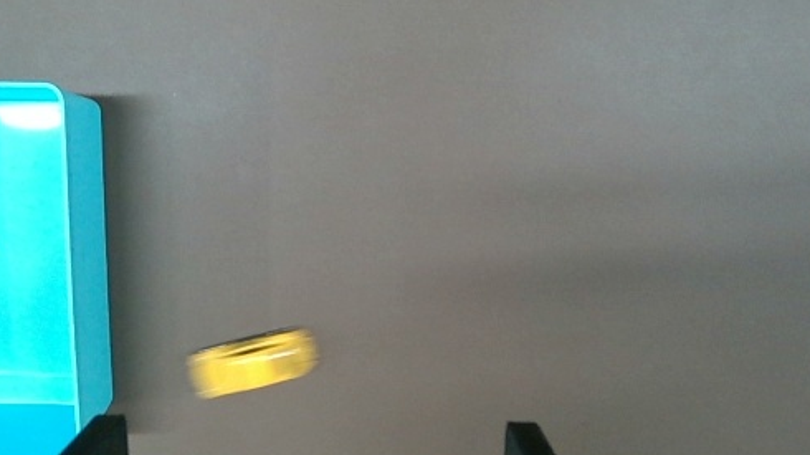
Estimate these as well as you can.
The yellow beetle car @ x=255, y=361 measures 5.2 centimetres across.
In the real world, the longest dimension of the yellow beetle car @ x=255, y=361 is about 12.8 centimetres.
